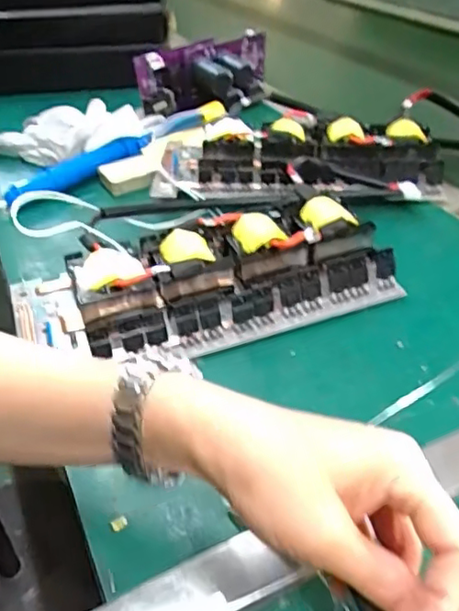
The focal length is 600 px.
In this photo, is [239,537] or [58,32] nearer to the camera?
[239,537]

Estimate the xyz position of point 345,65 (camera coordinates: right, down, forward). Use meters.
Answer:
(0.276, -0.572, 1.423)

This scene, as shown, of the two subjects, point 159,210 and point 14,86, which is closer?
point 159,210

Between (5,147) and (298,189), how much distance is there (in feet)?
1.345

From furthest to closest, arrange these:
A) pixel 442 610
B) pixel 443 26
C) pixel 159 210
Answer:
pixel 443 26, pixel 159 210, pixel 442 610

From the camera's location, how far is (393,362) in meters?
0.418

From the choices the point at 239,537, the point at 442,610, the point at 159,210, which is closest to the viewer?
the point at 442,610

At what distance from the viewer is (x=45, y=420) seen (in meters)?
0.279

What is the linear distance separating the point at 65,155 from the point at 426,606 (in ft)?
1.990

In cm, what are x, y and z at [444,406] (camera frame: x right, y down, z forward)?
(13.5, 6.3, 38.4)

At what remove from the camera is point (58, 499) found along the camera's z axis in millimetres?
1225

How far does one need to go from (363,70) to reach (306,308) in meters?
1.151

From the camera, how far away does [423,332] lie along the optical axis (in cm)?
44.5

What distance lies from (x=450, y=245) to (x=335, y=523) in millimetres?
344

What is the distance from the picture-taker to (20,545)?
1.089m

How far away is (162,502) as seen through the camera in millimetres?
343

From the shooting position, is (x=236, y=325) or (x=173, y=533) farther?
(x=236, y=325)

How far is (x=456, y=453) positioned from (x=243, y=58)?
677mm

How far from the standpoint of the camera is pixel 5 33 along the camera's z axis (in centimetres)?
85.4

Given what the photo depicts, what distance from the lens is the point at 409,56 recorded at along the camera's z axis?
137.0cm

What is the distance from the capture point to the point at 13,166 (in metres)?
0.719

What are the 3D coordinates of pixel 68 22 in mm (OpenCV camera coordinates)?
(-239, -420, 872)

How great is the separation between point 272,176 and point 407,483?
406 millimetres
